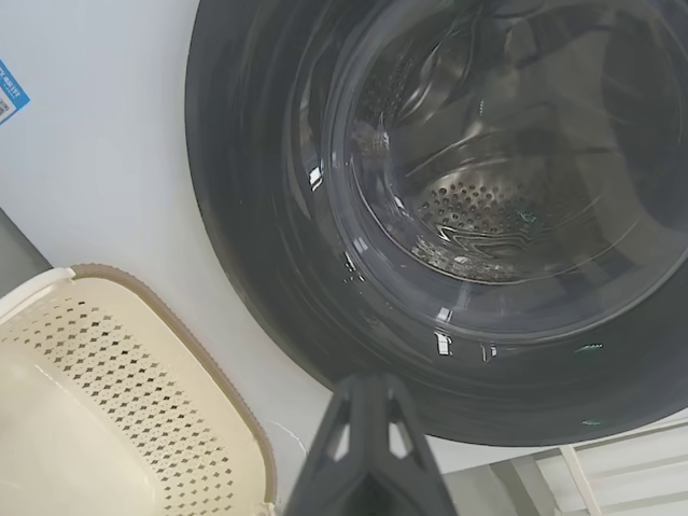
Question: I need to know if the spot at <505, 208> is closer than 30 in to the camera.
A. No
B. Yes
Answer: B.

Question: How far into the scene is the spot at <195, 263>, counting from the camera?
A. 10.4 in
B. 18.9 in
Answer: B.

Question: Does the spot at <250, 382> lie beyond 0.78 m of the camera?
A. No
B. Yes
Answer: A.

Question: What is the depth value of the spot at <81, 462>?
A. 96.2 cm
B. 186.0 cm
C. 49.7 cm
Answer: C.

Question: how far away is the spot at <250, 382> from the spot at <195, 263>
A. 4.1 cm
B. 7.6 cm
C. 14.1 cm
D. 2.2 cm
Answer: C.

